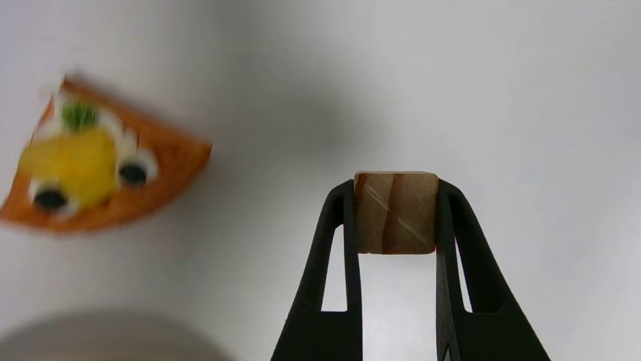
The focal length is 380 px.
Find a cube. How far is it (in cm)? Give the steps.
Pixel: (397, 212)
Opposite edges: (396, 172), (396, 254)
Size in pixels = 254 - 172 = 82 px
Actual size ~ 2.8 cm
Depth = focal length * actual size / size in pixels = 380 * 2.8 / 82 = 13.0 cm
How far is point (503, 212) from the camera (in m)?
0.274
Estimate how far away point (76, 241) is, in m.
0.228
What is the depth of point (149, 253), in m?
0.235
